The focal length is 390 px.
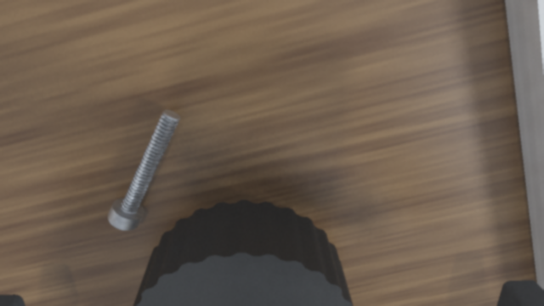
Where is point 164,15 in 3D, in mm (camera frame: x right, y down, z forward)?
(-22, -27, 78)

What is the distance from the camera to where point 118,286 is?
0.109 metres

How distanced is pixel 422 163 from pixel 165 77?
6.3 centimetres

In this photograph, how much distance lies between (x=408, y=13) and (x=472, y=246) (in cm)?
6.7

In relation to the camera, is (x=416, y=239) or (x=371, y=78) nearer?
(x=371, y=78)

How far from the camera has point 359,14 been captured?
0.260 feet

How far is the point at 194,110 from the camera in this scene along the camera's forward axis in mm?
87

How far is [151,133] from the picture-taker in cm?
8.9

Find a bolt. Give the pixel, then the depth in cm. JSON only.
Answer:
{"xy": [130, 206], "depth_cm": 9.1}

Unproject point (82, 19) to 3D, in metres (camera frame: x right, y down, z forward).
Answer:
(-0.038, -0.027, 0.078)

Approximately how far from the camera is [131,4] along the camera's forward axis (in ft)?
0.252

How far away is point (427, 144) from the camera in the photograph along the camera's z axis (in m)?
0.093

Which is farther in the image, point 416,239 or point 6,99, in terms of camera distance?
point 416,239

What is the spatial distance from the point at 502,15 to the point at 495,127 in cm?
2.6

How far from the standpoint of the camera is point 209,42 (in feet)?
0.264

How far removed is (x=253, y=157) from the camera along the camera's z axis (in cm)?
9.3

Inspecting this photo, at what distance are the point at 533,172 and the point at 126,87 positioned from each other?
9.6 centimetres
